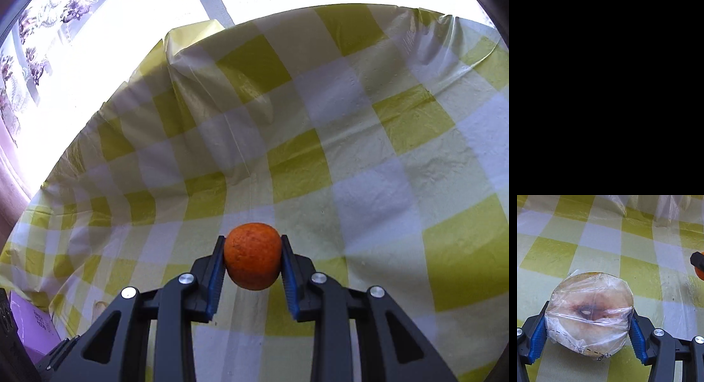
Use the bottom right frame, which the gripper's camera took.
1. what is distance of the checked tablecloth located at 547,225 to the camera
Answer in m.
Depth: 0.224 metres.
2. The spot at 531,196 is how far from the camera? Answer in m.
Looks like 0.198 metres.
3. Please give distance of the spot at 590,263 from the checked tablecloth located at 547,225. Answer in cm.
About 11.5 centimetres, straight-line.
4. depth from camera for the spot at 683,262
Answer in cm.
Close to 26.9 centimetres.
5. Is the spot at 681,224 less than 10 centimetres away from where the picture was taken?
no
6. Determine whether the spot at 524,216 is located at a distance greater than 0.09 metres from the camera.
yes
